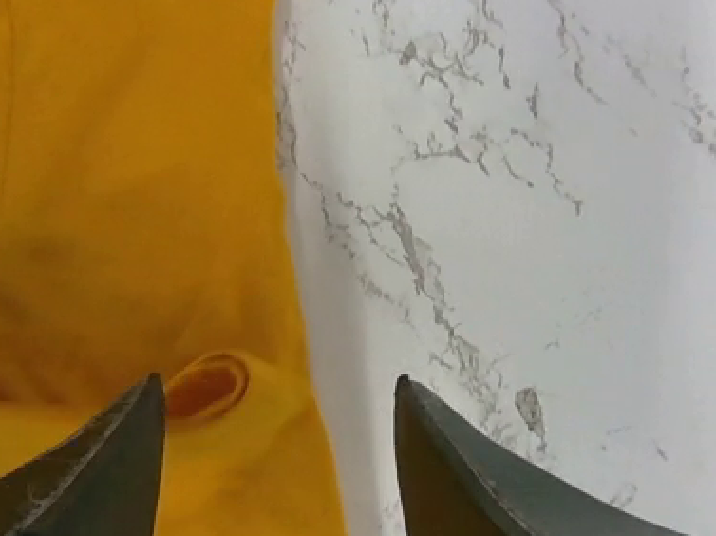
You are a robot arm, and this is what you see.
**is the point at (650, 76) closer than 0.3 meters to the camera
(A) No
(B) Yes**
(B) Yes

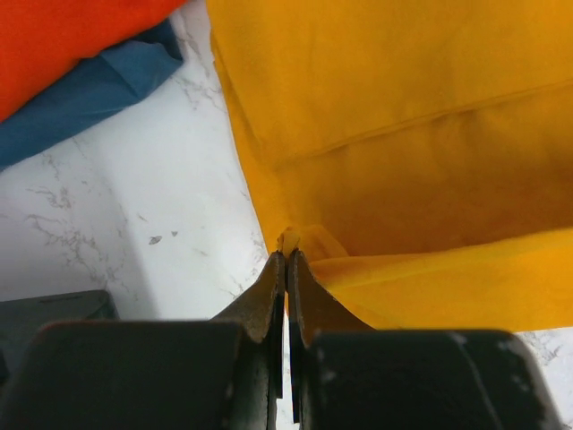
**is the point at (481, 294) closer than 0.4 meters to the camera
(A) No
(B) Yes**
(B) Yes

